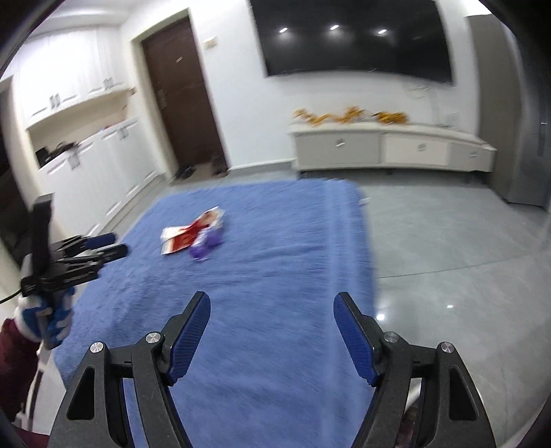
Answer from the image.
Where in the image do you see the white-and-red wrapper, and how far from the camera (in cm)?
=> (189, 236), 38.3 centimeters
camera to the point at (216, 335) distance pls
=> 24.0 centimeters
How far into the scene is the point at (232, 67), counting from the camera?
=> 120.0 centimeters
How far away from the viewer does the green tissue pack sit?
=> no green tissue pack in view
